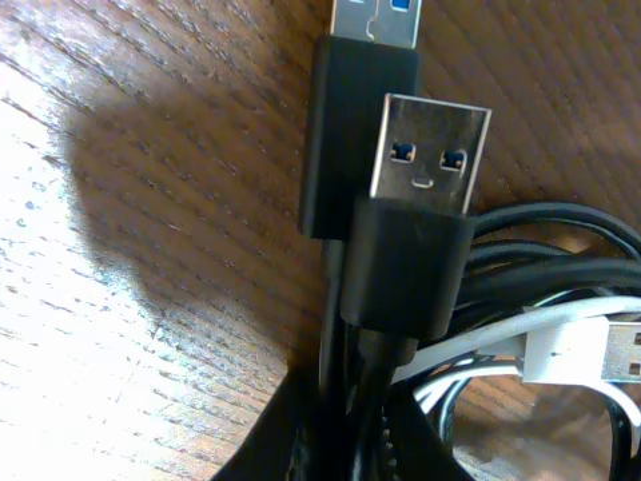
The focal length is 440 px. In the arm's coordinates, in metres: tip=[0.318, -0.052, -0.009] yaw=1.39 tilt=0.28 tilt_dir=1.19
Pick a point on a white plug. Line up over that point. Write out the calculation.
White plug: at (609, 350)
Spot straight below the gripper: (340, 395)
Error right in the picture: about 0.034 m
Error up in the picture: about 0.030 m
Picture right, in the arm's axes = (cos(yaw), sin(yaw)) = (cos(1.39), sin(1.39)) = (0.180, 0.984)
Picture up, in the arm's axes = (-sin(yaw), cos(yaw)) = (-0.984, 0.180)
Move = error right * picture right + error up * picture up = 0.034 * (0.180, 0.984) + 0.030 * (-0.984, 0.180) = (-0.023, 0.039) m
New position = tip + move = (0.318, -0.052) + (-0.023, 0.039) = (0.295, -0.013) m
Distance to move = sqrt((-0.023)^2 + 0.039^2) = 0.045 m
Lined up before the move (within 0.02 m)? 0.045 >= 0.02, so no
